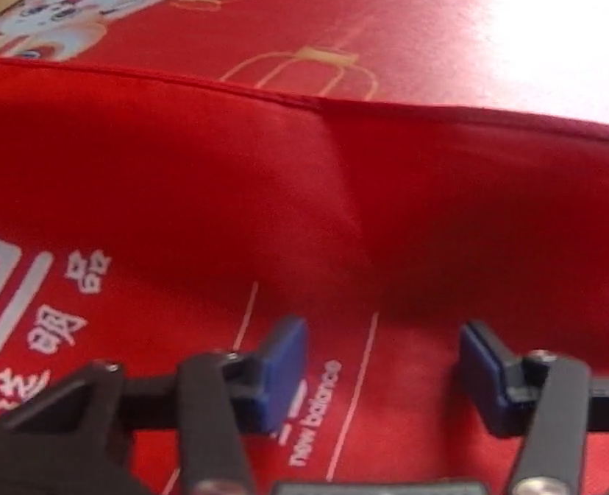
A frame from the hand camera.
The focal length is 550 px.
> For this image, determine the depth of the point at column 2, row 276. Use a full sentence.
As far as I can tell, the point at column 2, row 276 is 18.6 cm from the camera.
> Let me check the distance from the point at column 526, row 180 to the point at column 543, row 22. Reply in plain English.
Straight-line distance, the point at column 526, row 180 to the point at column 543, row 22: 28.1 cm.
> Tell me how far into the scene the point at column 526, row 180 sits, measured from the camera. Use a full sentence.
From the viewpoint of this photo, the point at column 526, row 180 is 17.3 cm away.
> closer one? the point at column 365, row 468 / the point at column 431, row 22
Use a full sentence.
Comparing how far the point at column 365, row 468 and the point at column 431, row 22 are from the camera, the nearer is the point at column 365, row 468.
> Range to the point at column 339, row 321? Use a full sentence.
In camera coordinates, the point at column 339, row 321 has a depth of 15.4 cm.
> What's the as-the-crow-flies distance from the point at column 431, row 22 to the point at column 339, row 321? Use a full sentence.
The distance separating the point at column 431, row 22 and the point at column 339, row 321 is roughly 29.3 cm.
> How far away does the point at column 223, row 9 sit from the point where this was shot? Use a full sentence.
The depth of the point at column 223, row 9 is 39.4 cm.
